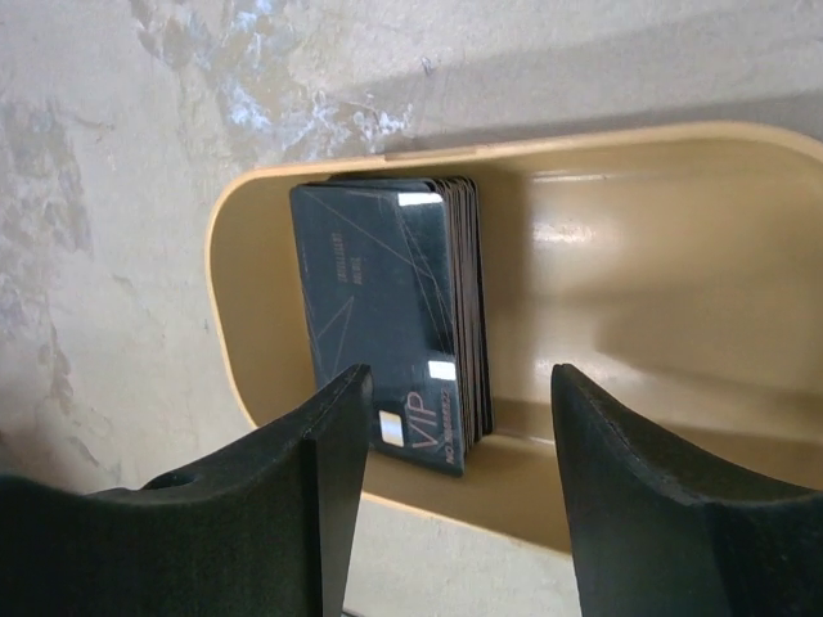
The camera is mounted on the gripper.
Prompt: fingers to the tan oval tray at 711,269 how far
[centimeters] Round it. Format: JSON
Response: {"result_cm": 7}

